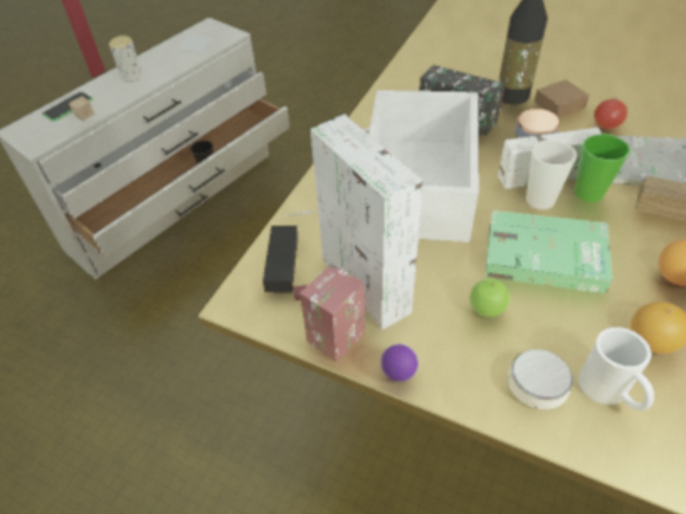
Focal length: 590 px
Input: Give the depth of the bottle at (525, 39) relative to the camera.
Output: Approx. 1.26m.
Input: quick check: the can at (537, 123) or the ball at (399, 361) closer to cam?
Output: The ball.
Input: Which is further off, point (535, 257) or the book at (673, 162)?
Output: The book at (673, 162).
Input: I need to know if point (495, 178) is closer than 2.8m to the camera.
Output: Yes.
Input: Does point (281, 484) lie farther from the camera than point (506, 168)?
Output: Yes.
Input: How far away from the viewer does point (429, 390) sit?
Output: Approx. 0.90m.
